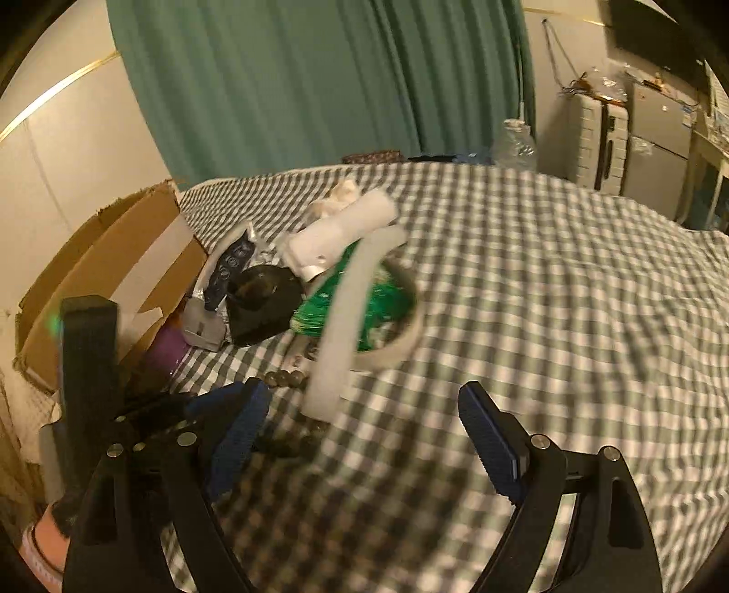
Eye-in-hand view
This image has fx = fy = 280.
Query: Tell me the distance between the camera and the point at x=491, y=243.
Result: ~22.4 centimeters.
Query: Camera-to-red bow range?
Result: I can't answer that: there isn't a red bow in the photo.
